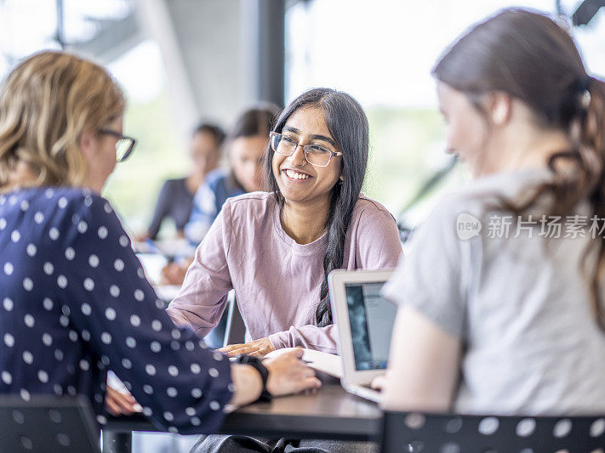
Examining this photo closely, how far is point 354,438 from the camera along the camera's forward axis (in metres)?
1.31

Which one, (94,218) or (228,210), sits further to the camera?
(228,210)

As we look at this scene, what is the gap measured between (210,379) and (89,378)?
223mm

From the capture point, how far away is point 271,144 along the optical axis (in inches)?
81.7

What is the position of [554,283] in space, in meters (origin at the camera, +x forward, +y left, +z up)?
(1.07, -0.36, -0.08)

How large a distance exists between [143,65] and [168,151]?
852mm

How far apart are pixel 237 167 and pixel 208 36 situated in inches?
131

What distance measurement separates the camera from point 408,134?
566 centimetres

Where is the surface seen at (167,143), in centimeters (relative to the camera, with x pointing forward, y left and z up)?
(691, 123, 76)

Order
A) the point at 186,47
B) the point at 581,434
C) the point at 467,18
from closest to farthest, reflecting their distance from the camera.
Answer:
the point at 581,434 → the point at 467,18 → the point at 186,47

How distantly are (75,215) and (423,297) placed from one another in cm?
59

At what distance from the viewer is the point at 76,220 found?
4.14ft

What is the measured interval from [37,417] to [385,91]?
444 centimetres

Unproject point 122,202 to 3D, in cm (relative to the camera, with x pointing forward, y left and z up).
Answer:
(667, 158, 21)

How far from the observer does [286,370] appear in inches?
58.4

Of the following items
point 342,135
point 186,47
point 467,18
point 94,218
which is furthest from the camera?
point 186,47

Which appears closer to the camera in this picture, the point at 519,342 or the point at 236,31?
the point at 519,342

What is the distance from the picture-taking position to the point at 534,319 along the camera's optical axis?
1.07m

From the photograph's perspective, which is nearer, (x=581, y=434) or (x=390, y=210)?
(x=581, y=434)

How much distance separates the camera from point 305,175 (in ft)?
6.52

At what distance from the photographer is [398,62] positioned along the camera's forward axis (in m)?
5.15

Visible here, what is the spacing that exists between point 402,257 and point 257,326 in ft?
1.36

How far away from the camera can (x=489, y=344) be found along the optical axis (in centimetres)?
110
